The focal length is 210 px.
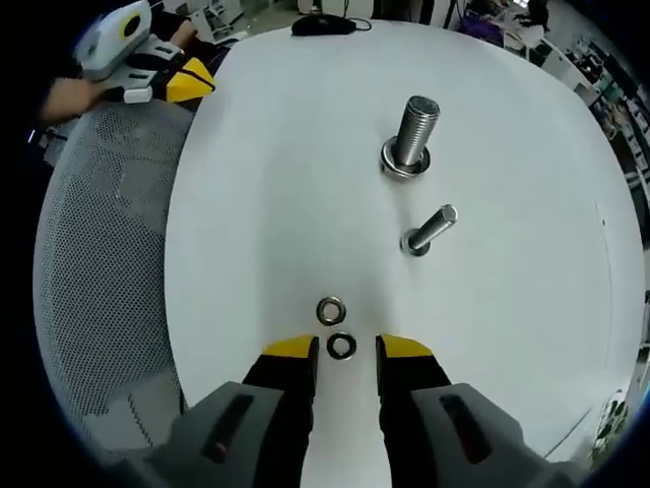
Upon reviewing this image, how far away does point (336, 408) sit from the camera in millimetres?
118

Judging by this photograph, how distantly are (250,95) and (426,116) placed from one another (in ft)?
0.69

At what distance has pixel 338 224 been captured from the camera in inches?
5.85

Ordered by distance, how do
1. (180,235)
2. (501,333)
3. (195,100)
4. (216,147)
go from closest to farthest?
(501,333)
(180,235)
(216,147)
(195,100)

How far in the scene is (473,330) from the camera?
0.12 m

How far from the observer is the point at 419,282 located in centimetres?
13.6

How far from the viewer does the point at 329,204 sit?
0.15 meters

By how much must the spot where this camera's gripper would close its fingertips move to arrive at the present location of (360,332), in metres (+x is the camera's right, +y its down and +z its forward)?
(0.004, 0.003, 0.003)

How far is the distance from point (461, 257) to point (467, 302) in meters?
0.03

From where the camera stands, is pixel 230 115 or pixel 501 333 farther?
pixel 230 115

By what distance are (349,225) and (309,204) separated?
3.3cm

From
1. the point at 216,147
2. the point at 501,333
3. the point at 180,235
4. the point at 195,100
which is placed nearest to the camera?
the point at 501,333

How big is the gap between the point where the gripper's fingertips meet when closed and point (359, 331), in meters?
0.005

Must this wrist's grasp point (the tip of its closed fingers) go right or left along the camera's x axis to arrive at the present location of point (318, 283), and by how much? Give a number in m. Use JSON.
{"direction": "left", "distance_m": 0.023}

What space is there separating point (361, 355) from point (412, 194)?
0.12m

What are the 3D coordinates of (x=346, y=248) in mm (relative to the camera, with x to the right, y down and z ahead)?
(7, 4, 144)

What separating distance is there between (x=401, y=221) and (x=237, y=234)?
12.2cm

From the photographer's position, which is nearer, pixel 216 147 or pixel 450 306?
pixel 450 306

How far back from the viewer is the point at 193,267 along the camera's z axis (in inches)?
5.83

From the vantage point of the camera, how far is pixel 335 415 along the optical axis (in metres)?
0.12

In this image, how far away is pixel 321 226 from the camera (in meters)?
0.15

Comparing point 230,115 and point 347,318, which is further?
point 230,115

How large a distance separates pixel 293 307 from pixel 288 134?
14.5 centimetres

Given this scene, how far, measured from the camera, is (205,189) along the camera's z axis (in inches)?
6.48

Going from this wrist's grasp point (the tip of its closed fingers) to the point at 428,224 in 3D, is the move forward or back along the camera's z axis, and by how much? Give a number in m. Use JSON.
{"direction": "back", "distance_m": 0.023}

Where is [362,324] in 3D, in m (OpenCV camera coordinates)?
(0.016, 0.053, 0.132)

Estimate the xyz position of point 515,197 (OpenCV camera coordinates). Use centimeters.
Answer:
(16.7, -4.2, 14.6)
